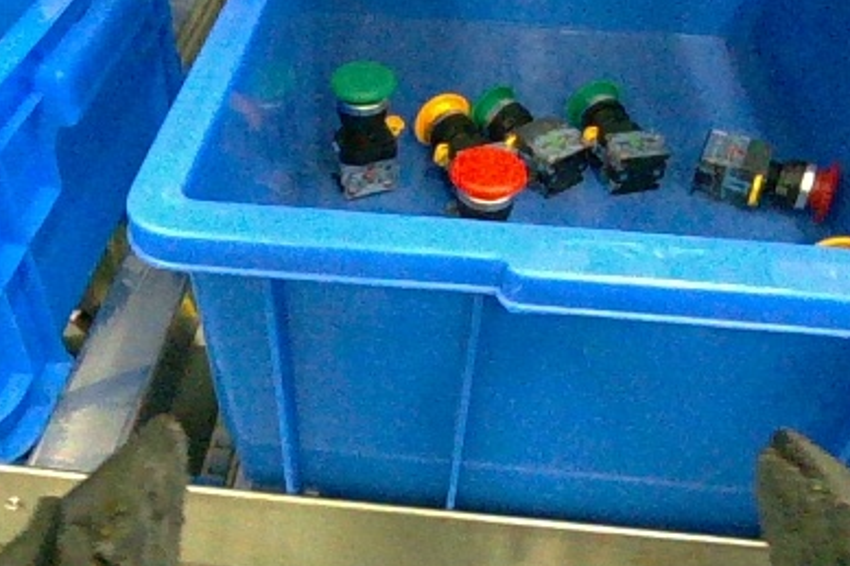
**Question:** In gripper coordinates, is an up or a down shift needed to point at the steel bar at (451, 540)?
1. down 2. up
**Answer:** 1.

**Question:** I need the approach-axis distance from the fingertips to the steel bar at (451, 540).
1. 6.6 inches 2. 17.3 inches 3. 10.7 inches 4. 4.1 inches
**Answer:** 1.

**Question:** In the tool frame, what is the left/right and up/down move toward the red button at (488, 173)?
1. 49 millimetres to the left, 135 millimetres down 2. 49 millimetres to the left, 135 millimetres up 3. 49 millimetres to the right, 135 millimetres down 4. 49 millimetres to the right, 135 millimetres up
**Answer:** 3.

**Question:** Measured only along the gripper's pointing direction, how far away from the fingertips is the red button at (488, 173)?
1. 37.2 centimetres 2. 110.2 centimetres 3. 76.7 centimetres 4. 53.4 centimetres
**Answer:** 1.

